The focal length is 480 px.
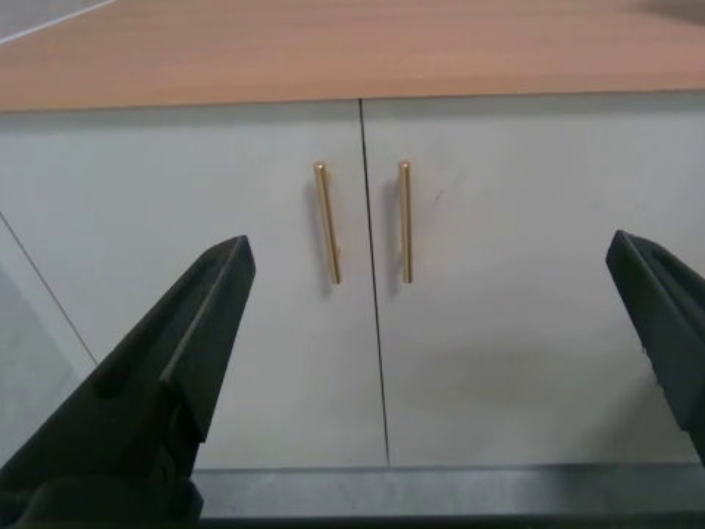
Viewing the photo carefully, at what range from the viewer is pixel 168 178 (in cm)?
49.2

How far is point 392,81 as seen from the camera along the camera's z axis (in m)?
0.40

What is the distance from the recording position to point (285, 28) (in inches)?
23.31

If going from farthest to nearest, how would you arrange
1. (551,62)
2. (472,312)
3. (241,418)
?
(241,418), (472,312), (551,62)

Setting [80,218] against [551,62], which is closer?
[551,62]

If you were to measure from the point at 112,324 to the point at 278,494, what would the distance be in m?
0.48

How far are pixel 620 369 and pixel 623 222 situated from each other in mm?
262

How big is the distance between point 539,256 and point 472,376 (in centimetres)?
22.4

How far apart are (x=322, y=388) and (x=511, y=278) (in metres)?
0.32

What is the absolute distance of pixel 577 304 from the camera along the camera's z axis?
1.869 ft

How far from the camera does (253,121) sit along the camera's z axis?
0.45 metres

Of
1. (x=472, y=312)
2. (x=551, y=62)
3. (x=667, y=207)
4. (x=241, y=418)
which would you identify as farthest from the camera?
(x=241, y=418)

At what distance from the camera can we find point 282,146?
0.46 m

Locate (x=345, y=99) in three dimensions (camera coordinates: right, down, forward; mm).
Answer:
(-6, -147, 427)

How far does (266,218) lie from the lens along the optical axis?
1.686ft

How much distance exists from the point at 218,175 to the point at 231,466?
1.892 feet

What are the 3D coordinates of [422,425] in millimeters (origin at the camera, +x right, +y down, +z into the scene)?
(109, 255, 747)

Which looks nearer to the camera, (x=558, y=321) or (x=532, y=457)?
(x=558, y=321)

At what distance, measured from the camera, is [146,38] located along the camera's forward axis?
22.72 inches

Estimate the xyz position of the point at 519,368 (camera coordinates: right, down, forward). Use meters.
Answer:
(0.232, 0.145, 0.648)

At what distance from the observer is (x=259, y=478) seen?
3.077 feet

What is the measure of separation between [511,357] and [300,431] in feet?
1.18

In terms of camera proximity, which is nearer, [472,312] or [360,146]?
[360,146]
